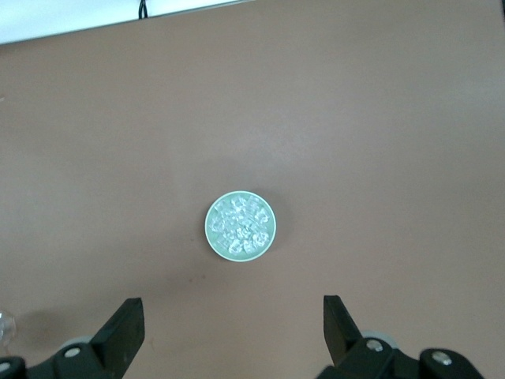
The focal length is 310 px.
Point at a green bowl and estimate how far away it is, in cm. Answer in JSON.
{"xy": [215, 216], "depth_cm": 59.3}
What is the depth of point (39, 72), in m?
0.591
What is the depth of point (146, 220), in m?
0.617
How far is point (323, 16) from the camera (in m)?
0.627
